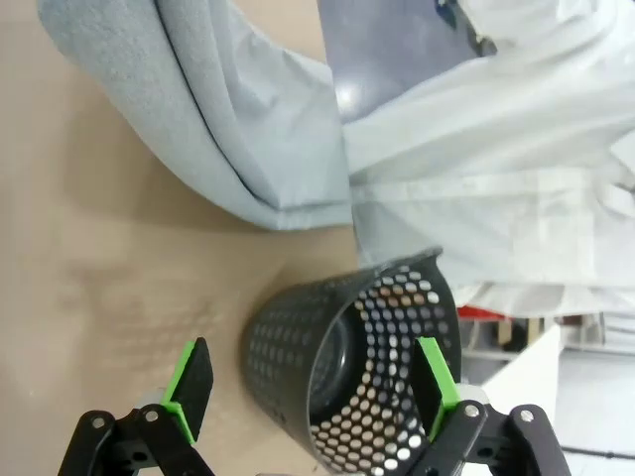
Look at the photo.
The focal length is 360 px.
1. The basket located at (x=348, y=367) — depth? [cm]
54.6 cm
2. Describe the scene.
A dark perforated basket lies tipped on its side on a tan surface, between two black gripper fingers with green edges. A folded light grey-blue cloth lies near the top of the surface. White fabric fills much of the right side, with a cluttered background behind it.
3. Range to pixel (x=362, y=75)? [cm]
192.6 cm
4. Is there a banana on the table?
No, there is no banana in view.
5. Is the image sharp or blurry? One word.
Blurry
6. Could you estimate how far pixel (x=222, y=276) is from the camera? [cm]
45.5 cm
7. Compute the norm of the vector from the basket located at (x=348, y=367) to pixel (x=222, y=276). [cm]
24.7 cm
